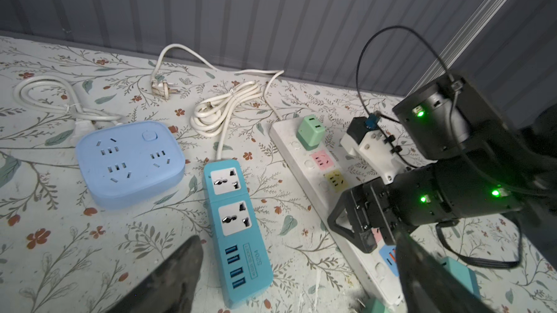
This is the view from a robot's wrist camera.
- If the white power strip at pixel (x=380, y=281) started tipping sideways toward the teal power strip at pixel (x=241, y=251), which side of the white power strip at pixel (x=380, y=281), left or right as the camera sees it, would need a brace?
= left
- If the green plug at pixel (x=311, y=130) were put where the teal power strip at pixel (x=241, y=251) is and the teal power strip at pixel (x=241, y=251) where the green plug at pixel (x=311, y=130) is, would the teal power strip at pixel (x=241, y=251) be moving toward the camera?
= no
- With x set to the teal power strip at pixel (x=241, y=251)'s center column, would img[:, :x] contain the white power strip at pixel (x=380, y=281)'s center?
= no
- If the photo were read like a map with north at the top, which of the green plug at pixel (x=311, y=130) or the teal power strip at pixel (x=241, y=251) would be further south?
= the teal power strip
